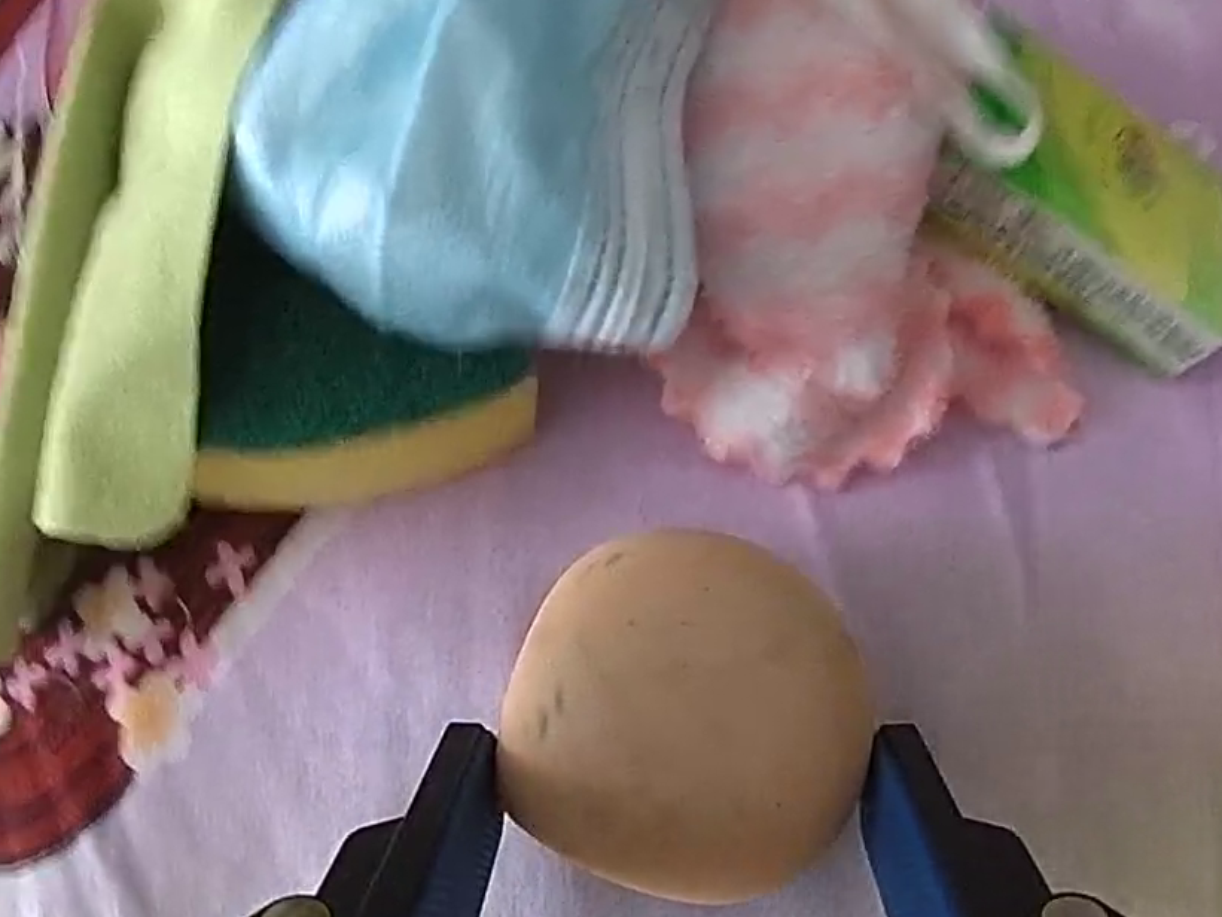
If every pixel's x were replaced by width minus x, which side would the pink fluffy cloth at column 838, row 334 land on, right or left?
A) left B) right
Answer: A)
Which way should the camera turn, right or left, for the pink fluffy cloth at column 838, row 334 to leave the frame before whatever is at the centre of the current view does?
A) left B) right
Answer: A)
